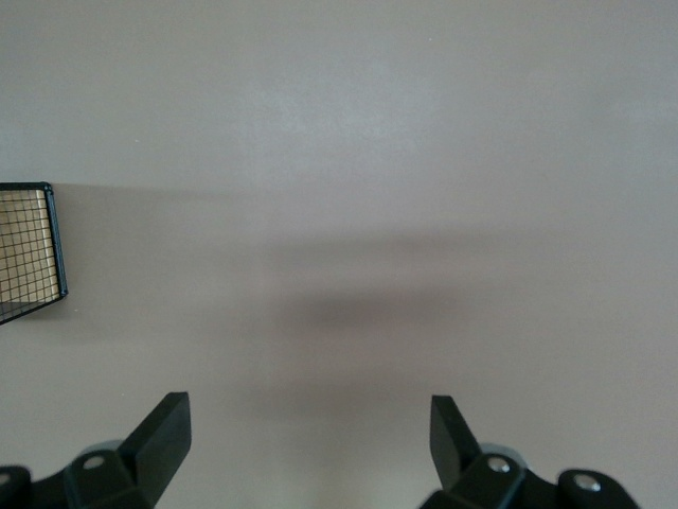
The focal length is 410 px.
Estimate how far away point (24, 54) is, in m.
0.507
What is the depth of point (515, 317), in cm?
55.8
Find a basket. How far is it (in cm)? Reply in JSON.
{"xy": [30, 255], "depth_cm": 52.9}
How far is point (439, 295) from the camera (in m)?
0.554
